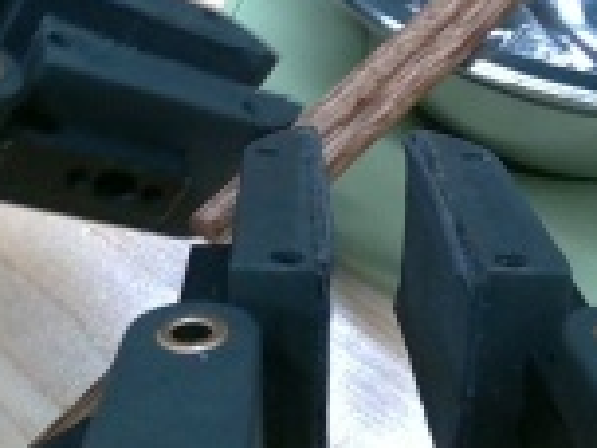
1. Which one is deeper in the image, the spot at pixel (x=178, y=112) or the spot at pixel (x=284, y=53)?
spot at pixel (x=284, y=53)
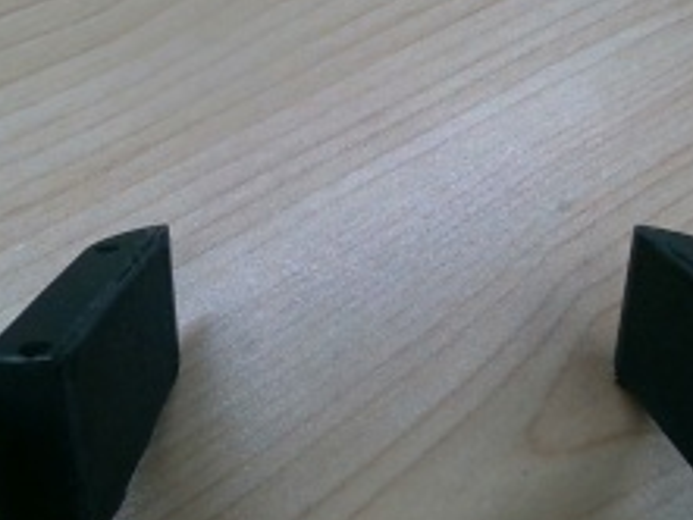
2. Which one is deeper in the image, the spot at pixel (x=631, y=468) or the spot at pixel (x=133, y=170)?
spot at pixel (x=133, y=170)
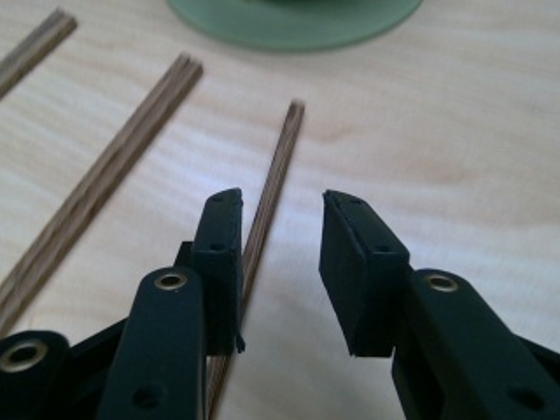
3. Which one is deeper in the image, the spot at pixel (x=385, y=30) or the spot at pixel (x=79, y=326)?
spot at pixel (x=385, y=30)
